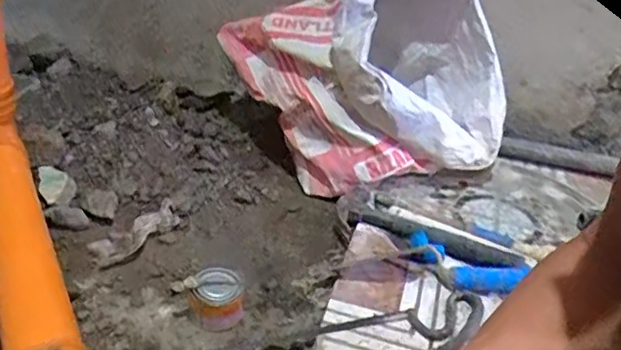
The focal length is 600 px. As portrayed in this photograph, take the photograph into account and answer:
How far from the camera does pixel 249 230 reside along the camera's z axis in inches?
37.52

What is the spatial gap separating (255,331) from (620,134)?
767mm

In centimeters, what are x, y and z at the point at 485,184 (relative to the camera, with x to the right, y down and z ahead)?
(30.5, 1.8, 108.2)

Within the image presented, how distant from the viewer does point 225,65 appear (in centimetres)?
129.1

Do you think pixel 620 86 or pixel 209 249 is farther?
pixel 620 86

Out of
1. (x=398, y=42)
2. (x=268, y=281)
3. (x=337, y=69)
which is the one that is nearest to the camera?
(x=268, y=281)

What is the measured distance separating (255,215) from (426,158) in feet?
0.990

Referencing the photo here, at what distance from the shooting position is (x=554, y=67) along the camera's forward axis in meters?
1.098

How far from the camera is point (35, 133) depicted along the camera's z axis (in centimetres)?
101.5

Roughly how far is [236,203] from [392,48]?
0.416 metres

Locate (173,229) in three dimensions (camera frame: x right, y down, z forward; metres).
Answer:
(-0.212, 0.084, 0.923)

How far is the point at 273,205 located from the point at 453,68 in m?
0.411

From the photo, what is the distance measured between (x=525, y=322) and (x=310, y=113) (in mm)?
669

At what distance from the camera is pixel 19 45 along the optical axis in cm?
115.6

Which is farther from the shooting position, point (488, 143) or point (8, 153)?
point (488, 143)

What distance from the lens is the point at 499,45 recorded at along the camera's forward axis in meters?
1.069

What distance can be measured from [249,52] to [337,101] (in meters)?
0.205

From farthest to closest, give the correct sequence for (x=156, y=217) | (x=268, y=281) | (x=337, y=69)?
(x=337, y=69) > (x=156, y=217) > (x=268, y=281)

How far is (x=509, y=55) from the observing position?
3.556 ft

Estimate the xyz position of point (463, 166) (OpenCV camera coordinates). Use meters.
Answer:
(0.253, -0.014, 1.024)

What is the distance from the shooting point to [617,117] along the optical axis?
1.120 m

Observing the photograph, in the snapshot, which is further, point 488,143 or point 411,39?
point 411,39

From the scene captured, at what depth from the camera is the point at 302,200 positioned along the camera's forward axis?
1.036 metres
